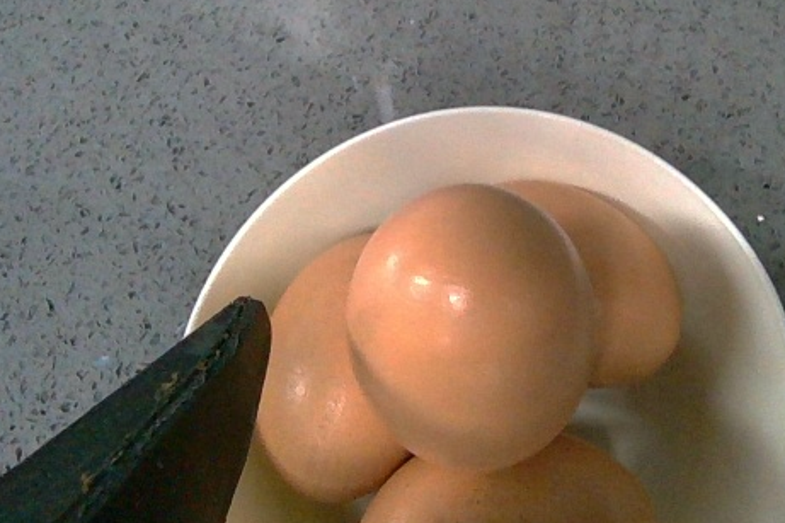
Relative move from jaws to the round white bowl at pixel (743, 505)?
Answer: 4.0 cm right, 4.5 cm down and 0.1 cm back
